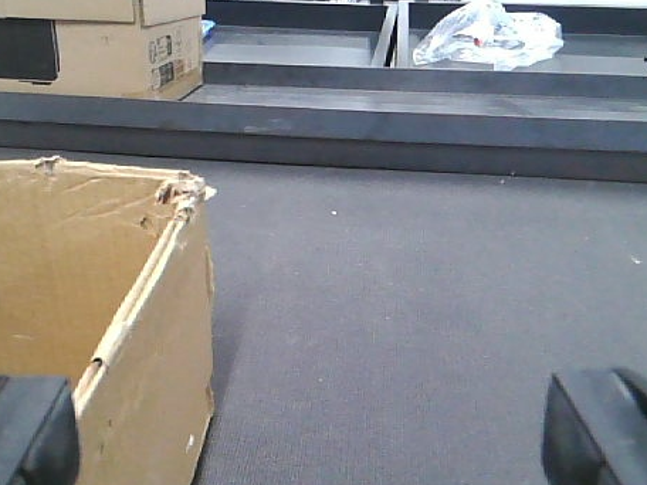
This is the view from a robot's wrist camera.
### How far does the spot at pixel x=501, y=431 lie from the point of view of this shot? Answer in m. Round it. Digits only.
0.52

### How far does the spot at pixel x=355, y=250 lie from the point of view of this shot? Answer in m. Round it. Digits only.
0.74

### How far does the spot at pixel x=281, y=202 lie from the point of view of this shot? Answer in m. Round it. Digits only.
0.83

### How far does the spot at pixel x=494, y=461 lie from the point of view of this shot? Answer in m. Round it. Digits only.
0.49

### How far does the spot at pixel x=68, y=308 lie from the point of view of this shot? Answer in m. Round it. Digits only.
0.48

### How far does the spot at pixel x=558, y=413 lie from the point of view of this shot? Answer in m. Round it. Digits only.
0.10

